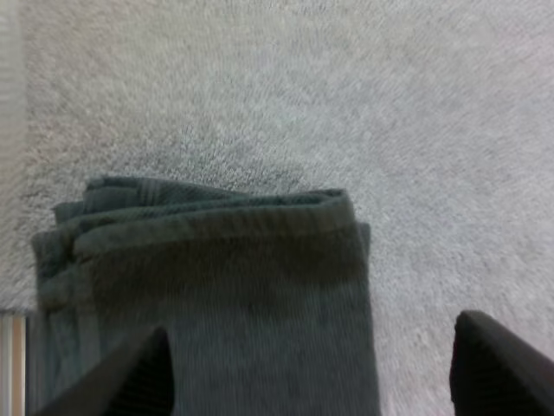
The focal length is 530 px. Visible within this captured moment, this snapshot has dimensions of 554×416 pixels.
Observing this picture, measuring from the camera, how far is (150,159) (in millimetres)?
283

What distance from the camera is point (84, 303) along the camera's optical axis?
0.245 metres

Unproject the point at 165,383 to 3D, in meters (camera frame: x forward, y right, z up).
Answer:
(0.101, -0.023, -0.031)

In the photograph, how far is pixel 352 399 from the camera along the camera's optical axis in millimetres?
246

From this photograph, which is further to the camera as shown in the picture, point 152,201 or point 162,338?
point 152,201

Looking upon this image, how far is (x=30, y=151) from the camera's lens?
0.914ft

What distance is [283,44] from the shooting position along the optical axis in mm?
287

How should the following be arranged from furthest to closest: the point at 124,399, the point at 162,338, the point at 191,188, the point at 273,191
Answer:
the point at 273,191, the point at 191,188, the point at 162,338, the point at 124,399

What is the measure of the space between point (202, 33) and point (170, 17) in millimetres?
18

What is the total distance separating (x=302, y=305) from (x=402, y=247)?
79 millimetres

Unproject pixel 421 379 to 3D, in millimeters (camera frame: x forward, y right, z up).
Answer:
(296, 74, -90)

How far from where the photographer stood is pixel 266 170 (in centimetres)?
28.8

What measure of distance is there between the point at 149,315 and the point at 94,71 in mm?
132

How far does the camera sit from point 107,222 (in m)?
0.248

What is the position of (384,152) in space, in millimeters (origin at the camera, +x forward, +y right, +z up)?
(293, 54, 36)

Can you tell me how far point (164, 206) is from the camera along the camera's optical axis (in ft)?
0.808

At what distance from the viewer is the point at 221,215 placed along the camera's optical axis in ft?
0.768

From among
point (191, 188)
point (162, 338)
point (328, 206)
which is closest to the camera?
point (162, 338)

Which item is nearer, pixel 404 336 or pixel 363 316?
pixel 363 316

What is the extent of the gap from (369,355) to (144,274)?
0.360 feet

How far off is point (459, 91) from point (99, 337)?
227 mm

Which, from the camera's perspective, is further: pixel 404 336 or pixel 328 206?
pixel 404 336

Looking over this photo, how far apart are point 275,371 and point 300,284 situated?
0.043m
